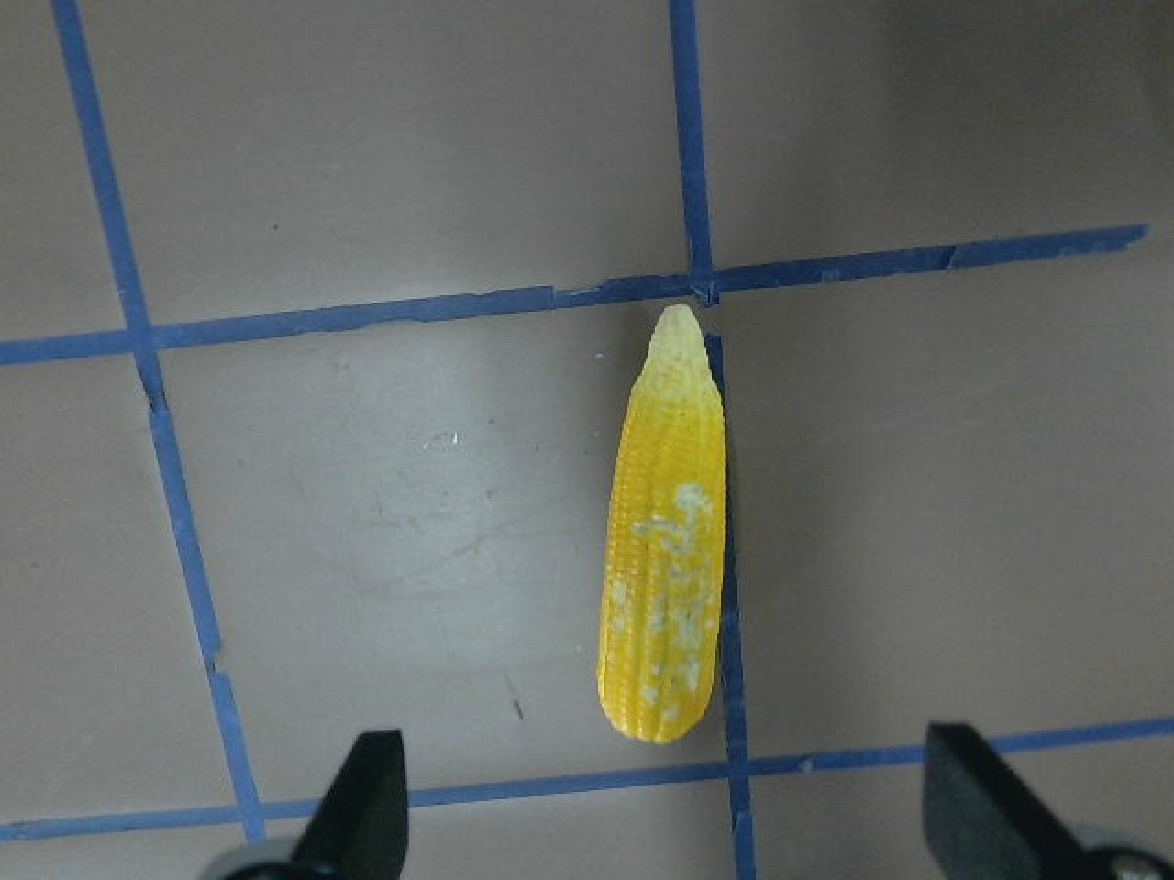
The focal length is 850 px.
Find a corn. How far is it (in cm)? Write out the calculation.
Position in the image: (666, 517)
Edge pixels: (650, 741), (684, 306)
Size in pixels = √((684 - 650)² + (741 - 306)²) = 436 px
Physical size ≈ 18.2 cm
Depth = focal length × physical size / size in pixels = 850 × 18.2 / 436 = 35.5 cm
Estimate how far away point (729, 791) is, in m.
0.42
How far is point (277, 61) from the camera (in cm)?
33.4
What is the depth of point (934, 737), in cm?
14.2
